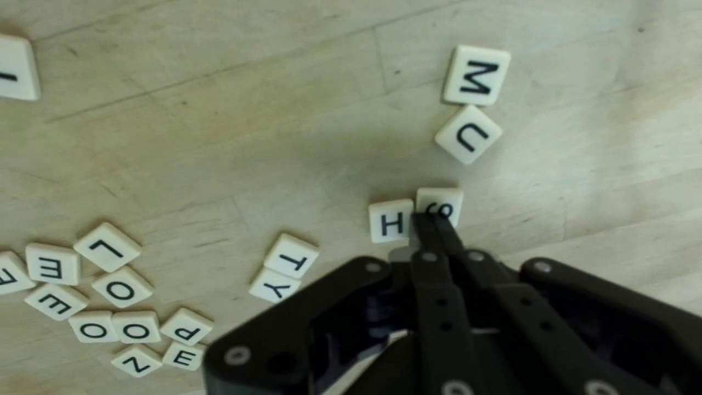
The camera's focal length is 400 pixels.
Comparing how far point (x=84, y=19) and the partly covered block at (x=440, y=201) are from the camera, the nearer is point (x=84, y=19).
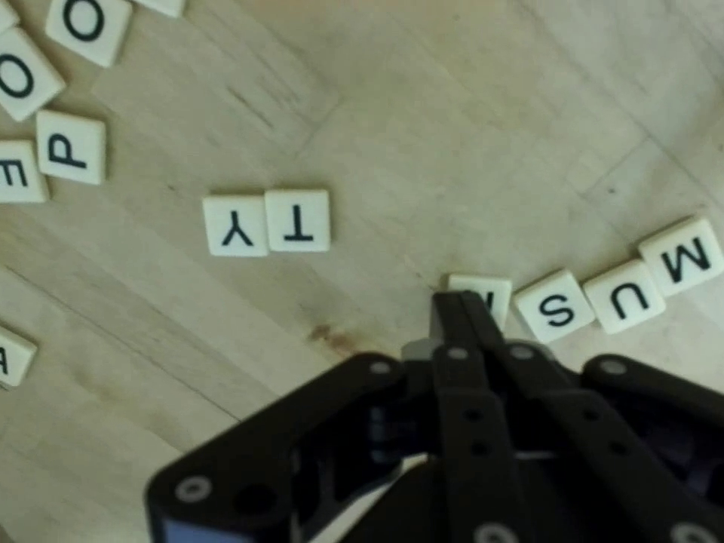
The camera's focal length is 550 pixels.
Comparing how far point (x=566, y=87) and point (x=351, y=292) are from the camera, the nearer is point (x=566, y=87).
